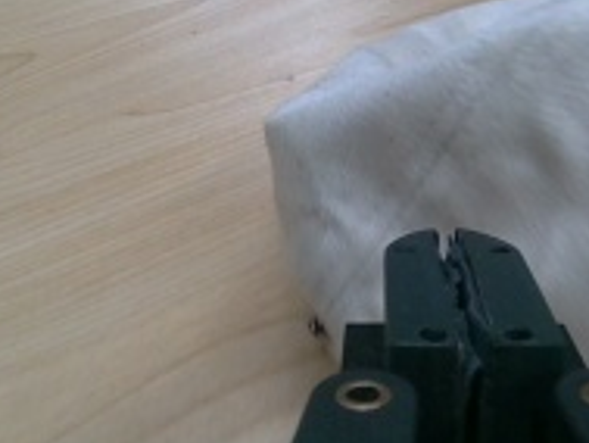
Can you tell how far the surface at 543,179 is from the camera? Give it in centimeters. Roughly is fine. 11 cm
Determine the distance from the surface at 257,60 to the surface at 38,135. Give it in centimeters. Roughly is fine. 8 cm
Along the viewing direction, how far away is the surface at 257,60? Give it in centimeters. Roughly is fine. 26 cm
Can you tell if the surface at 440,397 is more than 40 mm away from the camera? yes
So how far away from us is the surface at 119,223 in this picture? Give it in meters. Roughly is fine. 0.21 m
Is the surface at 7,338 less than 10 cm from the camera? no
